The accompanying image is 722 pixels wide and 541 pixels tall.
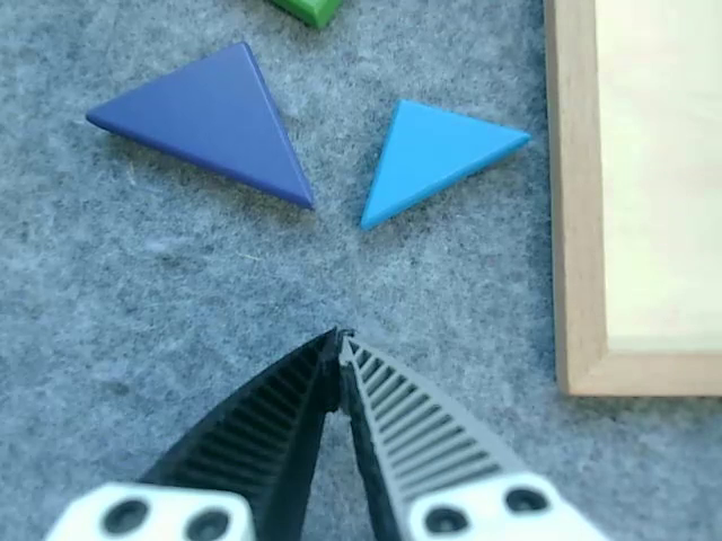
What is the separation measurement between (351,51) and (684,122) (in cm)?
8.7

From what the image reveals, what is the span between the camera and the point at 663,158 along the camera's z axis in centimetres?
12.8

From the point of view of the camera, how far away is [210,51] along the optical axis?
0.142 meters

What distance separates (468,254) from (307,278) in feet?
0.140

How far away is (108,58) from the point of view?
144mm

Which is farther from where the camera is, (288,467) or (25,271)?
(25,271)

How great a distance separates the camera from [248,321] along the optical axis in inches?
5.33

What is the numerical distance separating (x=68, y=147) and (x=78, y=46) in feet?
0.096

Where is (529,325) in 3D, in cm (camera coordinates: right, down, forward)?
(4.3, 1.4, 13.0)

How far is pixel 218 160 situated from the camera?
0.424 feet

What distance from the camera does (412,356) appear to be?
0.131 meters

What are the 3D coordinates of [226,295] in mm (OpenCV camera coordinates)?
(-36, 7, 136)

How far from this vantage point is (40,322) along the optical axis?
13.9cm

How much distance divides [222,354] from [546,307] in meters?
0.085

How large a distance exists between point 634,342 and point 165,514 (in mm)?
110

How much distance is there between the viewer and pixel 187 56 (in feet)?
0.467

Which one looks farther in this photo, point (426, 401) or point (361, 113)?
point (361, 113)

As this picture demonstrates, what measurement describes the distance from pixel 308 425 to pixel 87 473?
73 mm

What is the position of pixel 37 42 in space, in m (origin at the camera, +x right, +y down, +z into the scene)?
(-0.093, -0.066, 0.146)

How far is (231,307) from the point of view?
13.6 centimetres
